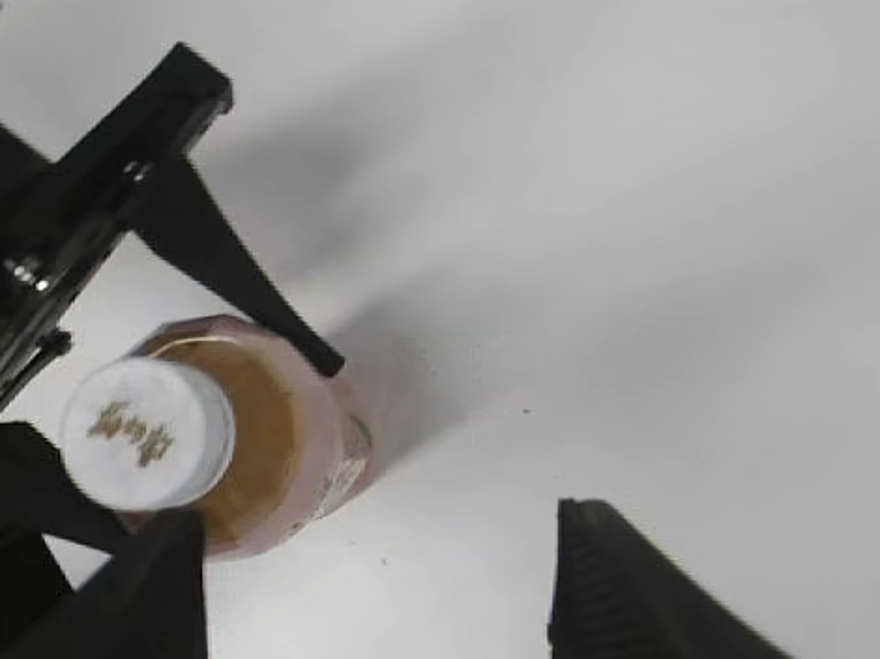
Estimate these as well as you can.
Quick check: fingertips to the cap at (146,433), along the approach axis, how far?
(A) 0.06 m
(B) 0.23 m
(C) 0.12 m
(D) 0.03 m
A
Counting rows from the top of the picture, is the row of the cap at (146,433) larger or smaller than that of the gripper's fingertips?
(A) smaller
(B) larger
A
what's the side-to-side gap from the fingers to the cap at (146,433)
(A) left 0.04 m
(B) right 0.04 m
A
